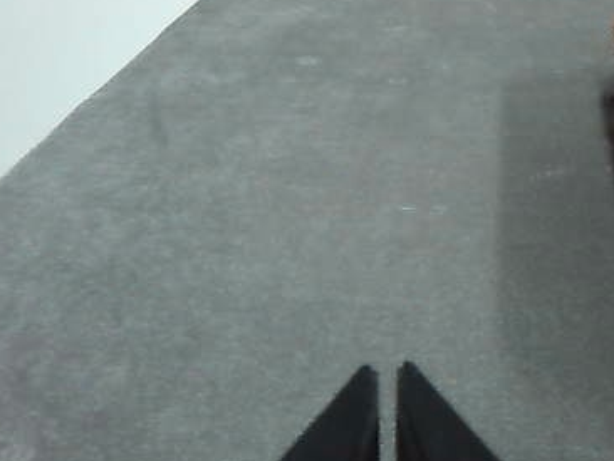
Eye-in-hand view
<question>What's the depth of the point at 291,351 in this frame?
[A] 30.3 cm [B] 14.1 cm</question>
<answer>A</answer>
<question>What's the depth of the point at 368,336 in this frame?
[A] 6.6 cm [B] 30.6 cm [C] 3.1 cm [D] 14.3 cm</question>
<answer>B</answer>
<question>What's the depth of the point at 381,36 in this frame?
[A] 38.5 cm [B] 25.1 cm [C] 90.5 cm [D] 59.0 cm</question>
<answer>D</answer>
